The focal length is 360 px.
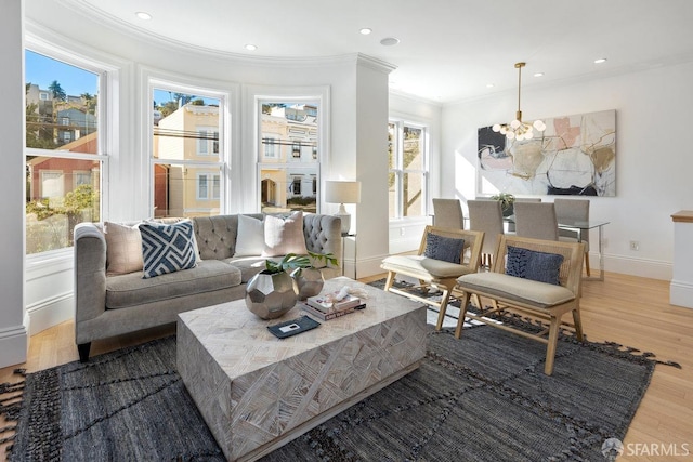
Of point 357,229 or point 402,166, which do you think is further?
point 402,166

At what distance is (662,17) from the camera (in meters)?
3.39

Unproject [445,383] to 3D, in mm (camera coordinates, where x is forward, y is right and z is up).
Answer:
(2137, 587, -904)

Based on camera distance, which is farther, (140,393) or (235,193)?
(235,193)

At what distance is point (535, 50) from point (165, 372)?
4.90 m

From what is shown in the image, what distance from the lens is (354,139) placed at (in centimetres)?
458

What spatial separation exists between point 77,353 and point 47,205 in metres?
1.40

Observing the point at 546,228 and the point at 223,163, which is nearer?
the point at 546,228

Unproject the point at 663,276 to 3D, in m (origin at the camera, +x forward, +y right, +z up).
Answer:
(4.59, 4.03, -0.58)

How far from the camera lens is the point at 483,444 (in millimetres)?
1644

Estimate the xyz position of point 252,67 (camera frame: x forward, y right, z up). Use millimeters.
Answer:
(4473, -1161, 2028)

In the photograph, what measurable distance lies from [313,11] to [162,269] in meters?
2.64

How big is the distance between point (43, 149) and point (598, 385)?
174 inches

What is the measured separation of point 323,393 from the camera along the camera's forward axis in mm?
1716

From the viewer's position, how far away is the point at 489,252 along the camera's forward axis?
4086 mm

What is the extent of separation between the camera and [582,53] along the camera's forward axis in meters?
4.29

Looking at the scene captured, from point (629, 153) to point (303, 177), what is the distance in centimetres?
435

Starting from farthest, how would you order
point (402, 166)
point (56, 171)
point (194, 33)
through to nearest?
1. point (402, 166)
2. point (194, 33)
3. point (56, 171)

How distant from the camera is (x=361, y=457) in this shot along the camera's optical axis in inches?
61.3

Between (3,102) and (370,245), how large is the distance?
3.74m

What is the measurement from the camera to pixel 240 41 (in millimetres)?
3959

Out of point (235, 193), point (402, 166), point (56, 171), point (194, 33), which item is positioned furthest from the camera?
point (402, 166)

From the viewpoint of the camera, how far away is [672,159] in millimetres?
4484
